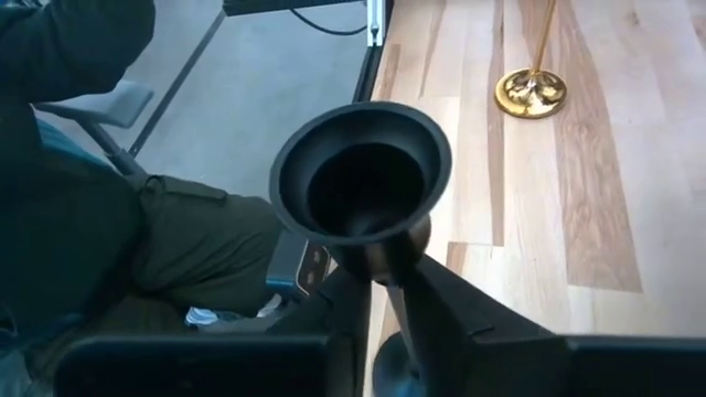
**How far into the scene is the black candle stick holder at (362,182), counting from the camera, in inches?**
3.7 inches.

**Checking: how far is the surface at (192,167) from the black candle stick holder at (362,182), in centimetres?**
177.3 centimetres.

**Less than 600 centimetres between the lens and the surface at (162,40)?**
Yes.

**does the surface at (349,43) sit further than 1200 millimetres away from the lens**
Yes.

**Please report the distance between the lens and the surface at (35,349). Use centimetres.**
51.8 centimetres.

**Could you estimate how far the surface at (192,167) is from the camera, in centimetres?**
168.5 centimetres.

